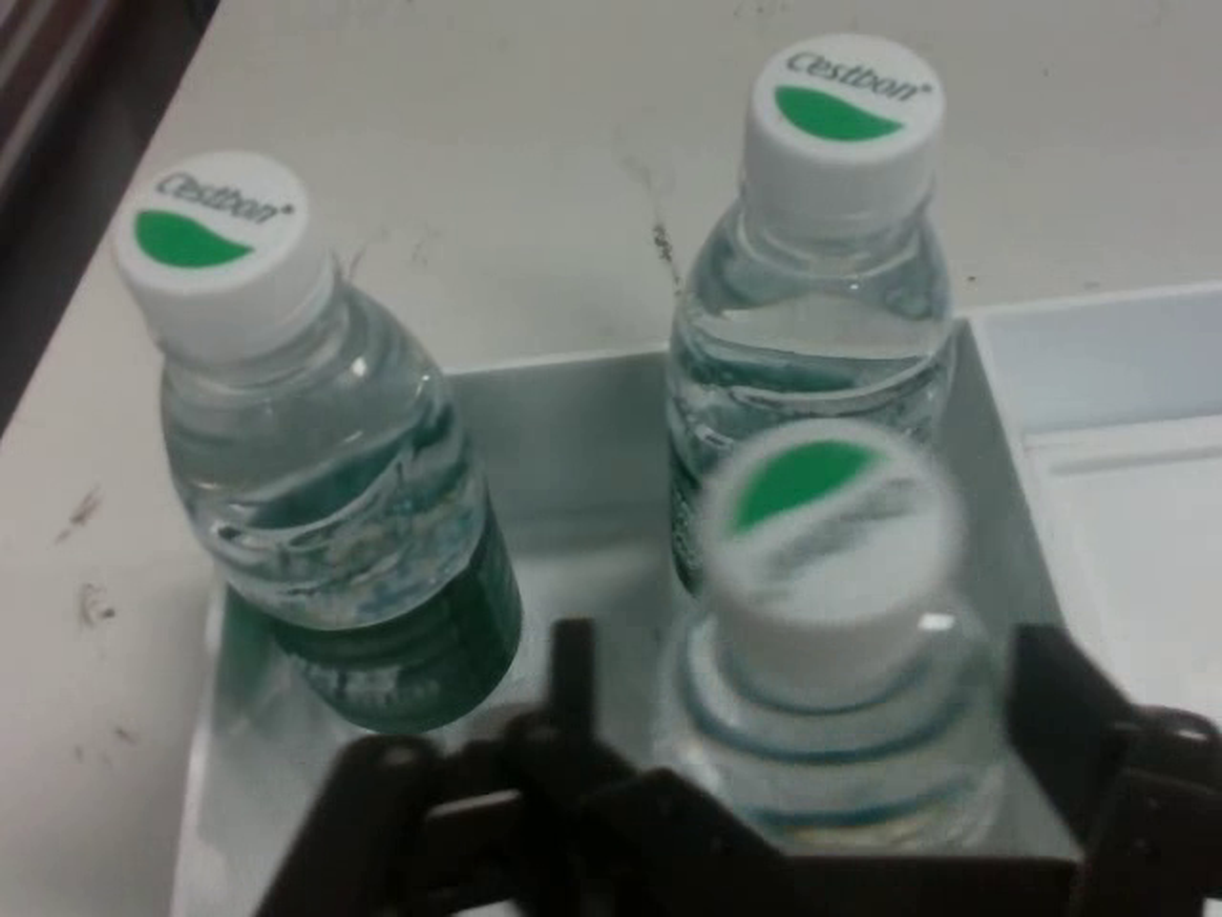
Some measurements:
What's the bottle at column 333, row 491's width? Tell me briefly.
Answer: 54 mm or so.
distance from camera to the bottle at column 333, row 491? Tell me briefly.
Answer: It's about 216 mm away.
